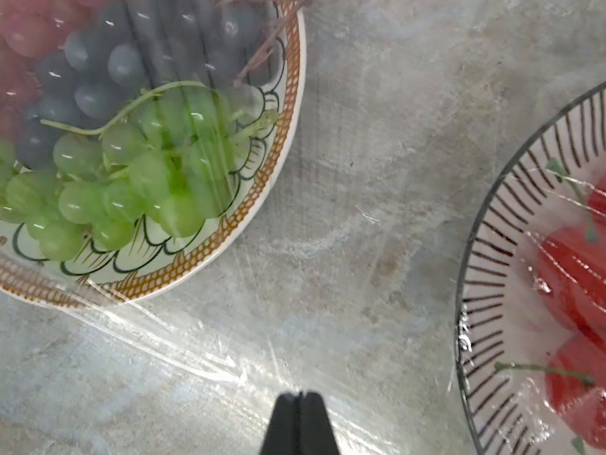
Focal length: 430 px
- Please tell me the depth of the spot at pixel 393,250 as seen from the camera. Answer in inches. Number only.
= 9
- Please tell me the depth of the spot at pixel 92,409 as seen from the camera. Answer in inches. Number only.
= 9
- Please tell me the depth of the spot at pixel 39,392 as seen from the camera. Answer in inches. Number only.
= 10
- Please tell me the depth of the spot at pixel 346,351 as seen from the camera. Answer in inches. Number only.
= 9
- Please tell me the depth of the spot at pixel 258,61 as seen from the camera. Answer in inches. Number only.
= 7
- Please tell me the depth of the spot at pixel 245,394 as seen from the camera. Answer in inches. Number only.
= 9
- I want to know how far the spot at pixel 92,409 is from the spot at pixel 343,140. Answer in inches. Number only.
= 7
